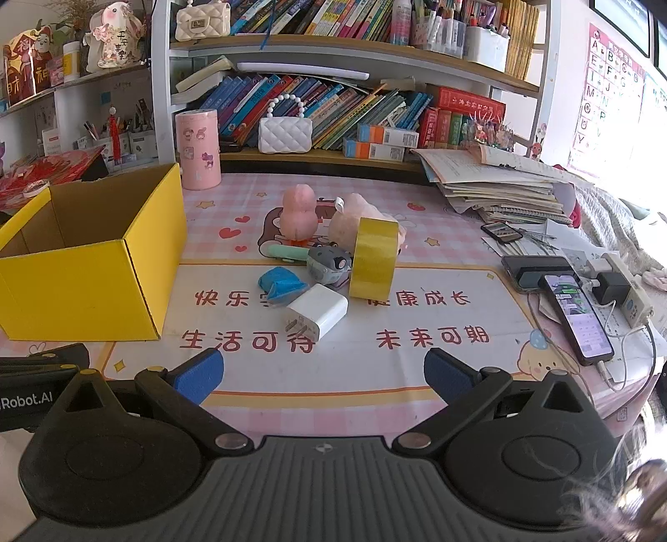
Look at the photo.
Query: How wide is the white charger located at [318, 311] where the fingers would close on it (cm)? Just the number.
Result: 6.0
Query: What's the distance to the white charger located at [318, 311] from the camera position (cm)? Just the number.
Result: 30.0
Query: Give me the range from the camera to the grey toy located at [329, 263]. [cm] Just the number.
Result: 33.5
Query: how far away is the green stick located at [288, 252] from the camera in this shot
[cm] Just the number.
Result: 39.3
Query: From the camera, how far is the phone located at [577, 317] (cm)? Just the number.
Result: 32.2
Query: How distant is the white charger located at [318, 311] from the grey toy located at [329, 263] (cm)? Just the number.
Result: 6.0
